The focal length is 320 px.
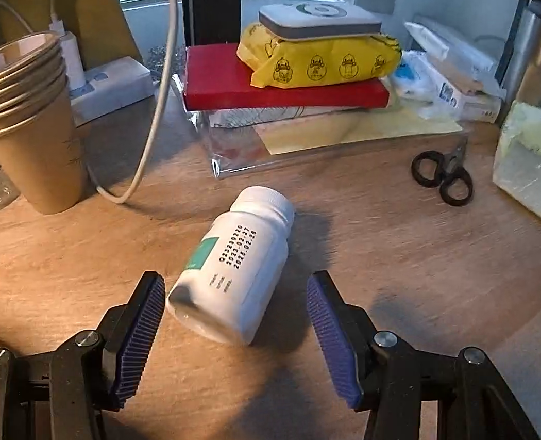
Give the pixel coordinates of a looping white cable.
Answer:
(173, 28)

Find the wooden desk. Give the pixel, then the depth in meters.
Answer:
(420, 269), 0.184 meters

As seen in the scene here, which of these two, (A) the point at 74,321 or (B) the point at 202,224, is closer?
(A) the point at 74,321

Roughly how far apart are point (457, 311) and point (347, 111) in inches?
7.47

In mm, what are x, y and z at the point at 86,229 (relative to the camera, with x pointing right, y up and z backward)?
(-120, -8, -184)

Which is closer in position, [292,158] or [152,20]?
[292,158]

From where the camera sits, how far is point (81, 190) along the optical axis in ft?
0.65

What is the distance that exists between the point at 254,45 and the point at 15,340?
277mm

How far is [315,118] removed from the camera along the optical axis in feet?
0.86

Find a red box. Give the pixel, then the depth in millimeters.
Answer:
[219,78], 244 millimeters

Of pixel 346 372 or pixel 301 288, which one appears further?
pixel 301 288

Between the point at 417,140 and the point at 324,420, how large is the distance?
240 millimetres

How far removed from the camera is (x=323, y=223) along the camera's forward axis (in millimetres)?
202

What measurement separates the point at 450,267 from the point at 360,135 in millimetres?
132

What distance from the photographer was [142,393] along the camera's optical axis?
5.05 inches

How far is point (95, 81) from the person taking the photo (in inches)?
10.22

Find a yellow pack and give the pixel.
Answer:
(322, 62)

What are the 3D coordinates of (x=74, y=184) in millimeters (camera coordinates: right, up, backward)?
(-134, 22, -188)

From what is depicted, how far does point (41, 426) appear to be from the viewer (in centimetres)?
10.4

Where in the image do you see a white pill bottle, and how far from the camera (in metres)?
[240,263], 0.133 metres

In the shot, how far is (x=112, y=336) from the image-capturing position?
0.08 m

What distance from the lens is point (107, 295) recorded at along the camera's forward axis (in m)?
0.16
